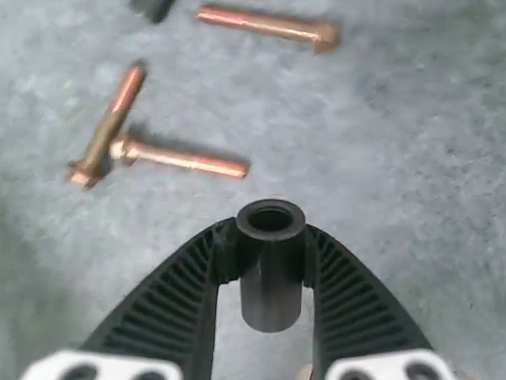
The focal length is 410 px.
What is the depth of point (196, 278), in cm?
10.1
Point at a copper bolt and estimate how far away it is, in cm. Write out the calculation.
Location: (321, 33)
Edges: (199, 19), (338, 39)
Span in pixels = √((338 − 199)² + (39 − 19)²) = 140 px
Actual span ≈ 7.5 cm
Distance = focal length × actual span ÷ span in pixels = 410 × 7.5 ÷ 140 = 22.0 cm
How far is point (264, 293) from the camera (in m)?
0.120
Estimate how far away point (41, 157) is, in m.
0.249
